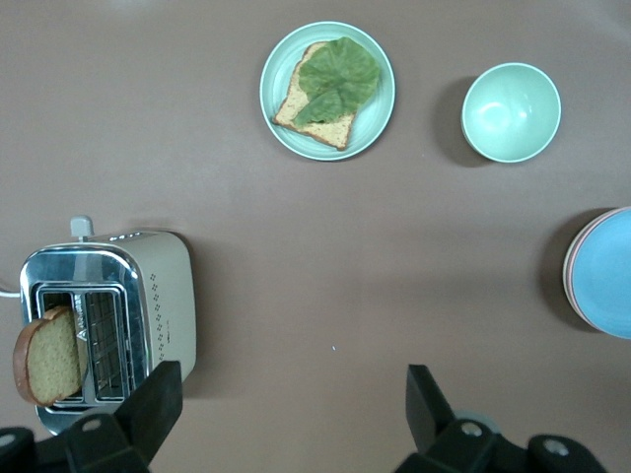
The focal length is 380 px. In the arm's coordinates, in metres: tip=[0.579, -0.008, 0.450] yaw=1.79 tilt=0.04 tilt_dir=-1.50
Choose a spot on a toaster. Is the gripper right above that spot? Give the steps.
Toaster: at (125, 283)
Going straight down, the gripper lands at: (323, 256)
Offset right in the picture: about -0.230 m
Offset up in the picture: about -0.007 m
Picture right, in the arm's axes = (cos(yaw), sin(yaw)) = (cos(1.79), sin(1.79)) = (-0.217, 0.976)
Picture up, in the arm's axes = (-sin(yaw), cos(yaw)) = (-0.976, -0.217)
Move = offset right * picture right + offset up * picture up = -0.230 * (-0.217, 0.976) + (-0.007) * (-0.976, -0.217) = (0.057, -0.223) m
Target = tip + move = (0.579, -0.008) + (0.057, -0.223) = (0.636, -0.231) m
Distance to move = sqrt(0.057^2 + (-0.223)^2) = 0.230 m
Lined up (within 0.02 m)? 0.230 >= 0.02, so no
